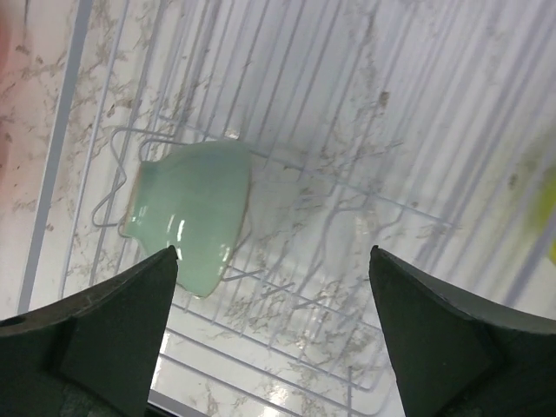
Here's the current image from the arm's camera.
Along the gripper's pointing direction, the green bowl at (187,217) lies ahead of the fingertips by 2.0 in.
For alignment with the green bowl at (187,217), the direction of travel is left.
